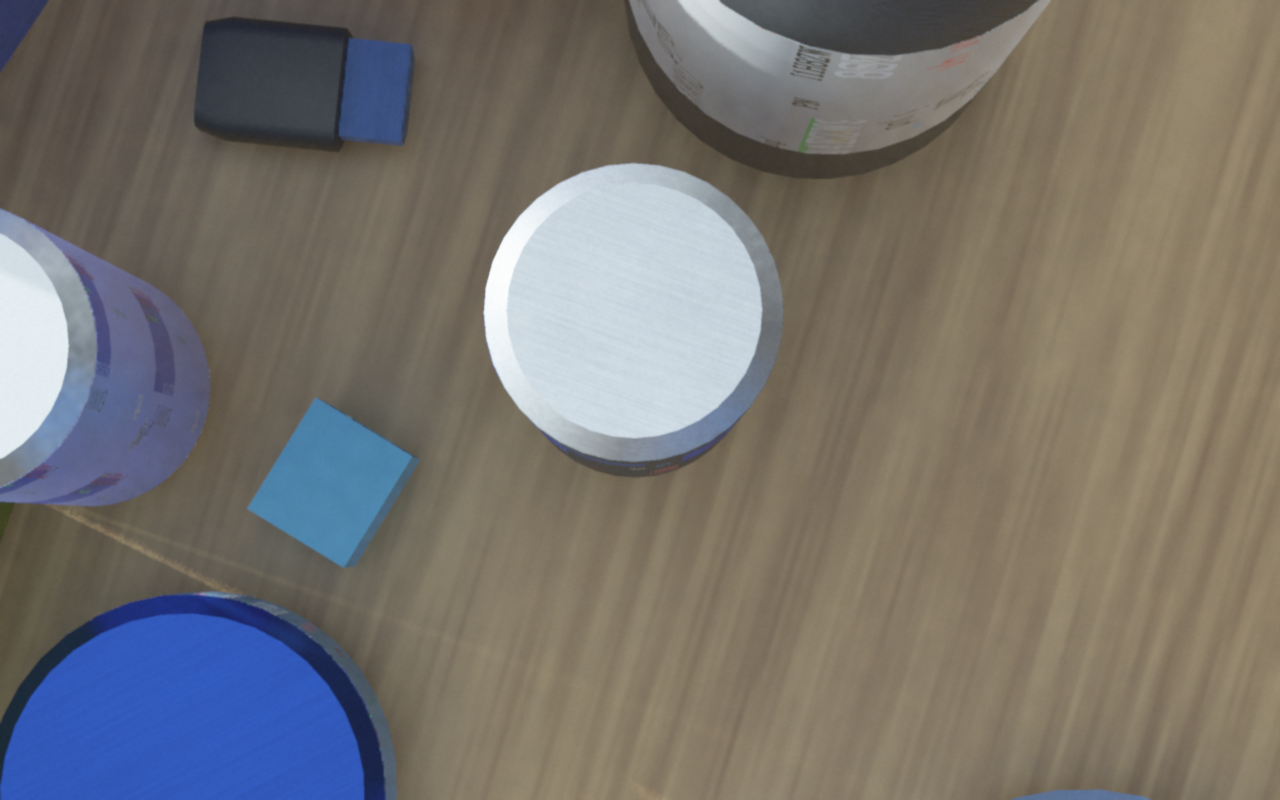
Distance of the plug @ (301, 85) from the lens?
[1] 7.5 inches
[2] 40.3 inches
[3] 23.1 inches
[4] 13.2 inches
[3]
What's the distance to the block @ (333, 484) from the camera position?
[1] 48.5 inches
[2] 22.6 inches
[3] 10.6 inches
[4] 4.9 inches
[2]
How much distance separates the camera from the can @ (634, 317)?
[1] 49.8 inches
[2] 18.3 inches
[3] 30.2 inches
[2]
